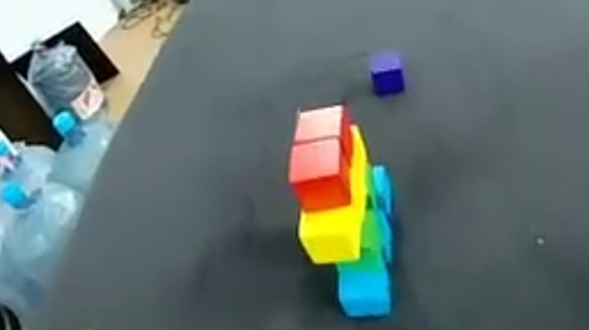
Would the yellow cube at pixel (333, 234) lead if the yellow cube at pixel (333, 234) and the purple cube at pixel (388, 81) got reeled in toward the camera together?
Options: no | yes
yes
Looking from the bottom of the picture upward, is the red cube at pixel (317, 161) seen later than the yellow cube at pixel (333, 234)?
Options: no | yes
yes
